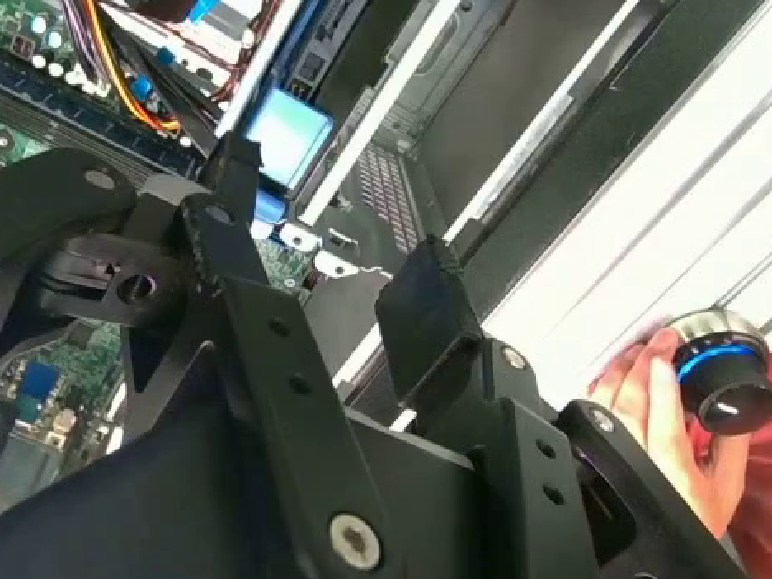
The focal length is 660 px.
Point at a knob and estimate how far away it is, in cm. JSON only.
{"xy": [721, 368], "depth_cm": 38.7}
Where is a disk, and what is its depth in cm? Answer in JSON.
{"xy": [292, 137], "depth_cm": 20.4}
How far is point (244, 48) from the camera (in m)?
0.269
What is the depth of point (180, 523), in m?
0.065
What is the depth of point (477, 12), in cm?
32.7
